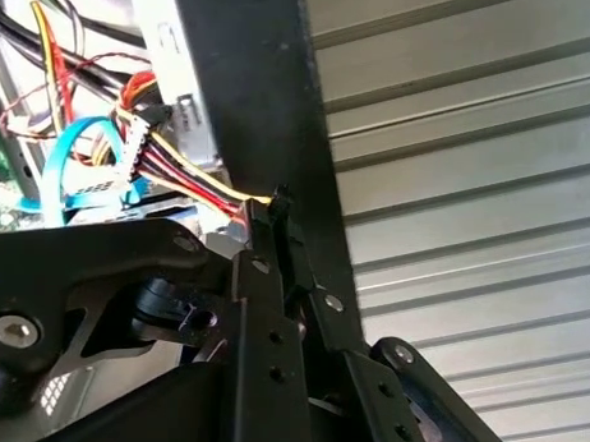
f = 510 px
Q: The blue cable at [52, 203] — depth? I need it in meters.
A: 0.18 metres.
